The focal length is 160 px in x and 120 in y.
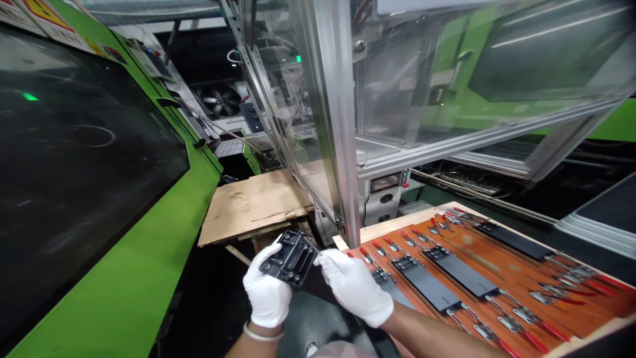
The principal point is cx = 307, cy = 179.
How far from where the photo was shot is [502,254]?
0.645 m

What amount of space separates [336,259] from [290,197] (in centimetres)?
53.6

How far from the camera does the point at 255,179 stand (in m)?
1.020

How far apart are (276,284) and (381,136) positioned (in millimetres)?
1244

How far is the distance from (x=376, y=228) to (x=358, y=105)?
3.498 feet

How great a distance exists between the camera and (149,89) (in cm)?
82.2

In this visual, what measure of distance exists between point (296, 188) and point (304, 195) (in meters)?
0.094

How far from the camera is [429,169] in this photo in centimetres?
189.5

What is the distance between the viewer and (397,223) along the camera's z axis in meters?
0.874

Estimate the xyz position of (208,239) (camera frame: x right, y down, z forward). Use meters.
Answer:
(-0.395, 0.315, 0.625)

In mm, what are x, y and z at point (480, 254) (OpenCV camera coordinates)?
(725, 413, 657)

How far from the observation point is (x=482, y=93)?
105.0 cm

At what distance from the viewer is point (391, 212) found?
1.307 meters

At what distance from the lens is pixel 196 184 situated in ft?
2.708

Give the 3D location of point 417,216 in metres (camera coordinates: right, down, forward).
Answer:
(0.635, 0.282, 0.901)

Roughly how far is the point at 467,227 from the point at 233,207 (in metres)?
1.172

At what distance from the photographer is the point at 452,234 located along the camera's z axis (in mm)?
755

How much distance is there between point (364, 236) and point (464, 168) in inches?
64.91
